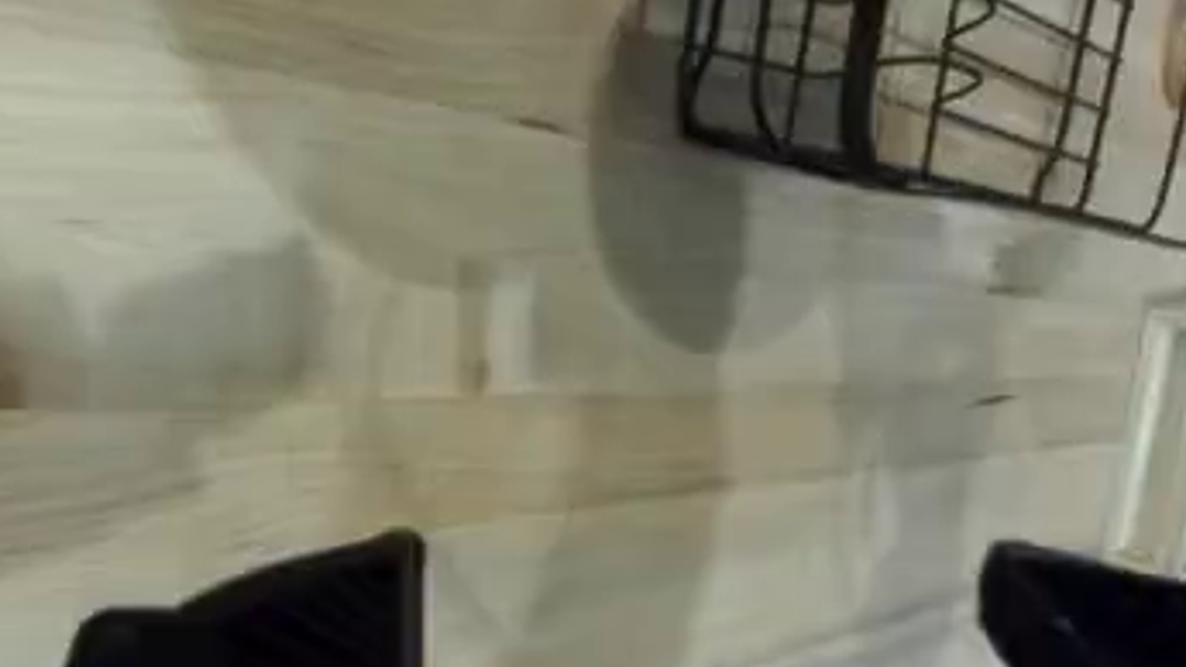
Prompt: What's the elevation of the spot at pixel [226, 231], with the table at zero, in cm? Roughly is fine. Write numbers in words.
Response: Zero centimetres.

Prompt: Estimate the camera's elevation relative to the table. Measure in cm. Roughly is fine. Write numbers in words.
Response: Thirty centimetres.

